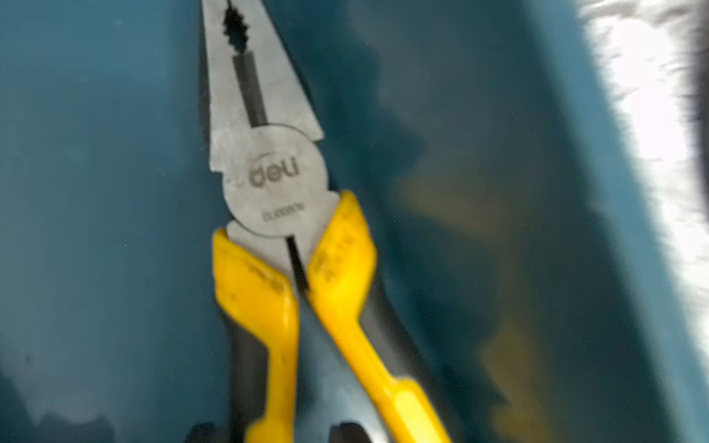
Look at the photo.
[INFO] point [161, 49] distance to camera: 96 millimetres
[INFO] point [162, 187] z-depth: 99 millimetres
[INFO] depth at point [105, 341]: 99 millimetres
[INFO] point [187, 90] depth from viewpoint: 99 millimetres
